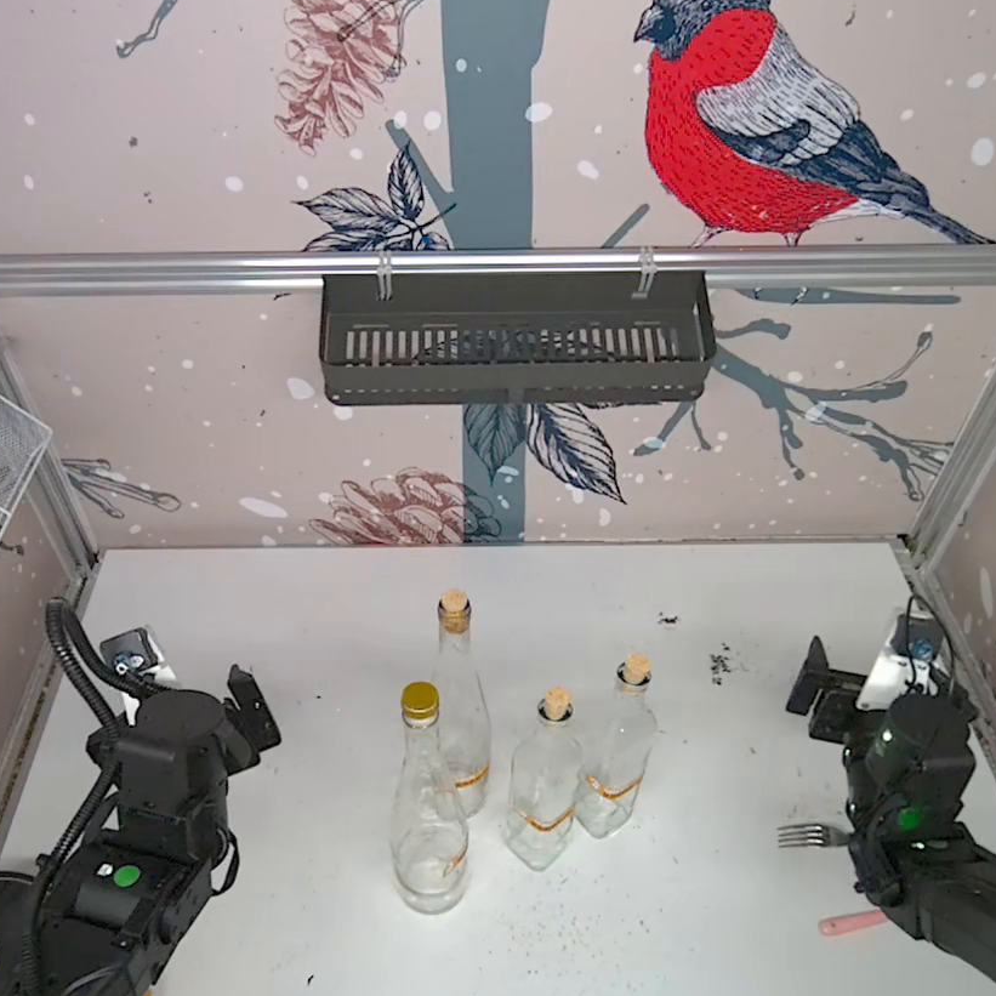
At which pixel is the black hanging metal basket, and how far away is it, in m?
(386, 339), 0.952 m
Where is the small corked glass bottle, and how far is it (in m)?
(540, 820), 0.850 m
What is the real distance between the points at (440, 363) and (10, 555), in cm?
59.4
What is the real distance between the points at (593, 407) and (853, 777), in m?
0.58
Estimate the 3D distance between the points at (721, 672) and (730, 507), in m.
0.26
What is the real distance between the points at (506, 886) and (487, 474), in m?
0.55
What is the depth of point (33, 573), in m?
1.17
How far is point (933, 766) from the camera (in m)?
0.63
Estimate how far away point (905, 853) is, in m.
0.67
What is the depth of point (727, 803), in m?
0.98
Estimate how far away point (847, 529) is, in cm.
126.0
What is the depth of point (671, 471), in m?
1.20
